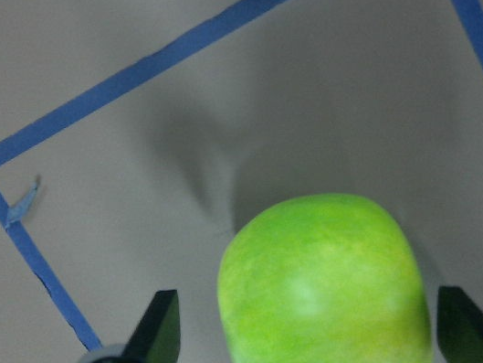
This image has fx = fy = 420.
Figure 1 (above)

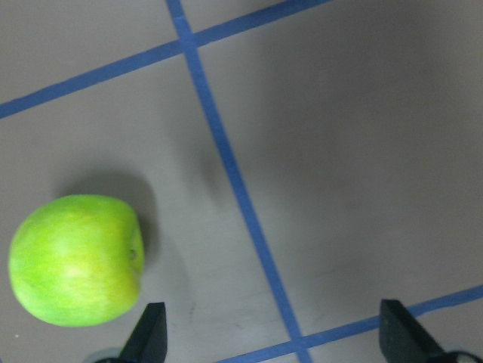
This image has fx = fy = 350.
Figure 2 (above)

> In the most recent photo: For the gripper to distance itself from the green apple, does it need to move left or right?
Right.
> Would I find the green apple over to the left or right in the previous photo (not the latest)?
Right.
